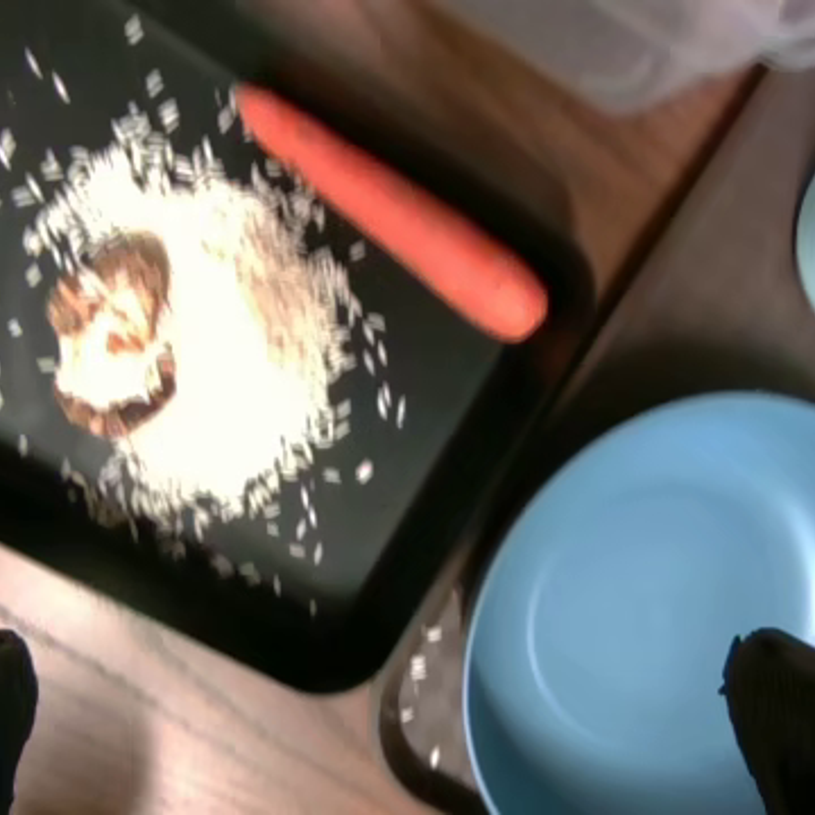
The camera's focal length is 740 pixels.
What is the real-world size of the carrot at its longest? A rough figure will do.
roughly 5 inches
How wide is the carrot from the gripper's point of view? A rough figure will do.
roughly 1 inch
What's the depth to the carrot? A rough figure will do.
roughly 10 inches
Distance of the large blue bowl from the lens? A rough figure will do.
roughly 13 inches
